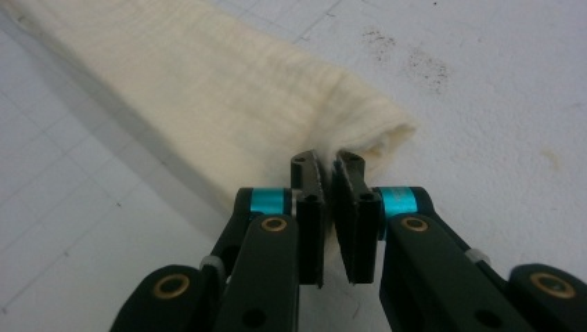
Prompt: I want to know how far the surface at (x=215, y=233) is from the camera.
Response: 4.4 in

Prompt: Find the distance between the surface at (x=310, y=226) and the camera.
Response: 3.0 in

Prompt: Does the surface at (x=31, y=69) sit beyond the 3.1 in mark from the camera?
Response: yes

